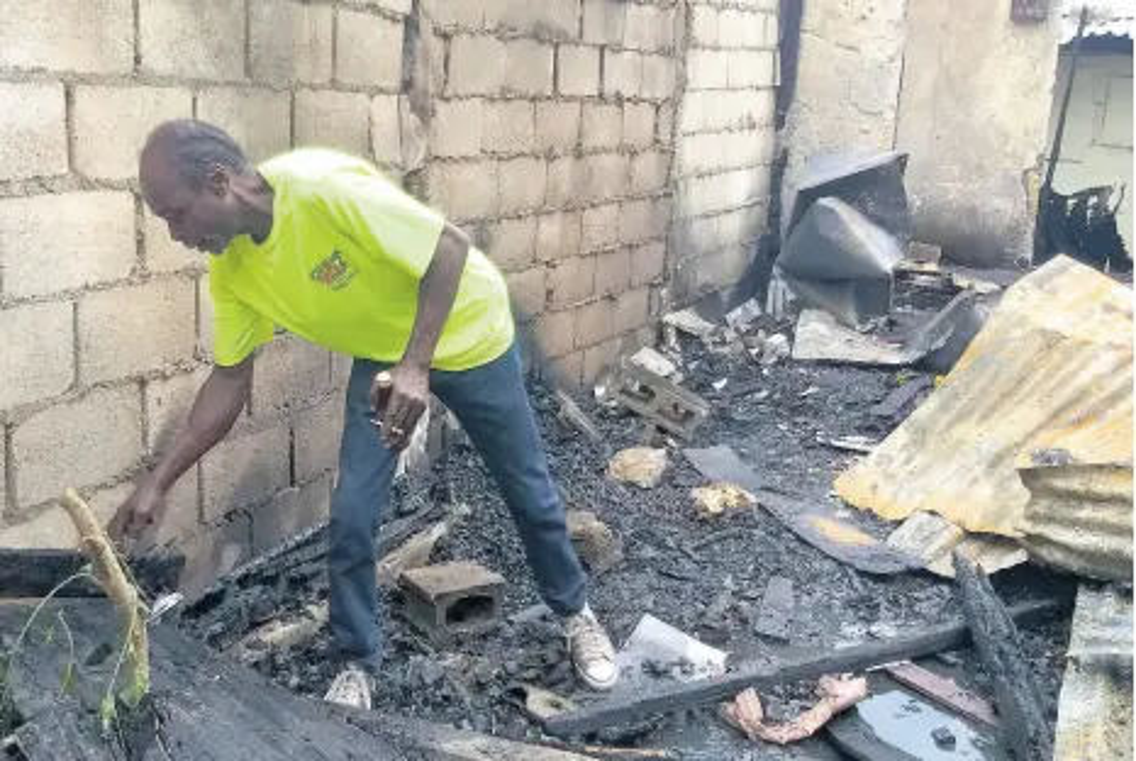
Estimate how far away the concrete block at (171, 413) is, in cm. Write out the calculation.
Opposite edges: (197, 368), (152, 455)
True span ~ 30.8 cm
Span in pixels = sqrt((197 - 152)**2 + (455 - 368)**2) = 98 px
Focal length ~ 1170 px
Distance from the camera = focal length * true span / span in pixels = 1170 * 30.8 / 98 = 367.7 cm
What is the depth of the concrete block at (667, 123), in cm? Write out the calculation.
Opposite edges: (667, 101), (664, 145)
True span ~ 26.9 cm
Span in pixels = sqrt((667 - 664)**2 + (145 - 101)**2) = 44 px
Distance from the camera = focal length * true span / span in pixels = 1170 * 26.9 / 44 = 715.3 cm
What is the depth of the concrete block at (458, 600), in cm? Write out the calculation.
Opposite edges: (398, 584), (505, 584)
True span ~ 36.6 cm
Span in pixels = 505 - 398 = 107 px
Distance from the camera = focal length * true span / span in pixels = 1170 * 36.6 / 107 = 400.2 cm
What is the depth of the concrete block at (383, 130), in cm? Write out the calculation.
Opposite edges: (383, 94), (387, 167)
True span ~ 28.5 cm
Span in pixels = sqrt((387 - 383)**2 + (167 - 94)**2) = 73 px
Distance from the camera = focal length * true span / span in pixels = 1170 * 28.5 / 73 = 456.8 cm
